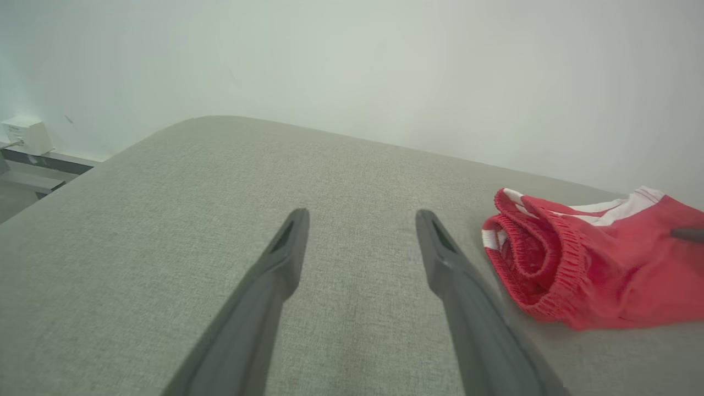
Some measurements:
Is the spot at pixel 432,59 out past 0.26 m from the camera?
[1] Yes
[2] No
[1]

